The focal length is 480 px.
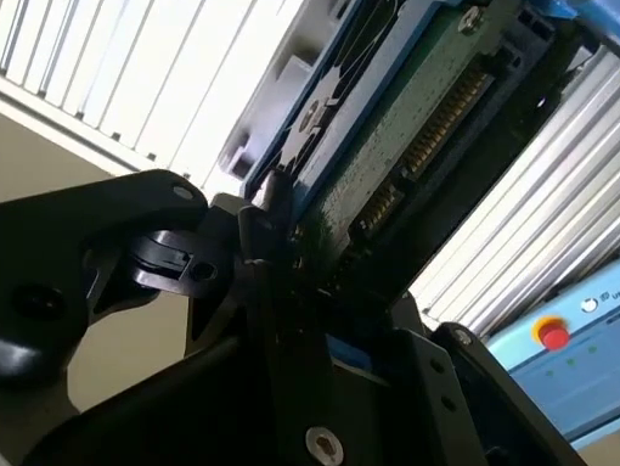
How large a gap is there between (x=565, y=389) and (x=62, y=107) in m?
0.656

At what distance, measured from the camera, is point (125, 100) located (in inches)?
18.92

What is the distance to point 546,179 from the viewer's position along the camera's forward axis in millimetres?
497

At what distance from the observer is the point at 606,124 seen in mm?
472

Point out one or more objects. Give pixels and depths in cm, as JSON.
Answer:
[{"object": "disk", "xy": [393, 130], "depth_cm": 11.3}]

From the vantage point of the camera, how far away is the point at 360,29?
17.3 cm

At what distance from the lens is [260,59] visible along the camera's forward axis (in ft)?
1.501

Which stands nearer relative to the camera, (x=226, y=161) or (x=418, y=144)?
(x=418, y=144)

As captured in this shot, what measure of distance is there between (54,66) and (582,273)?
602mm

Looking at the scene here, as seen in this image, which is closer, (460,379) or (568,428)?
(460,379)

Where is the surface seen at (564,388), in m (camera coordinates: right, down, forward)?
(0.308, 0.188, 0.587)

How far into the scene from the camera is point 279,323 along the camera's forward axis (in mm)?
87

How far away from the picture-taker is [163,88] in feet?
1.552

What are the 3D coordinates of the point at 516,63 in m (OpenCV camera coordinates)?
(0.040, -0.033, 0.094)

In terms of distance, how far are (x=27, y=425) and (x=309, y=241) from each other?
78mm

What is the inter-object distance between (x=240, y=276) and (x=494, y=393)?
0.061 meters

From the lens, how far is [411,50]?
0.122 meters

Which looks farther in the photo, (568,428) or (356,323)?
(568,428)
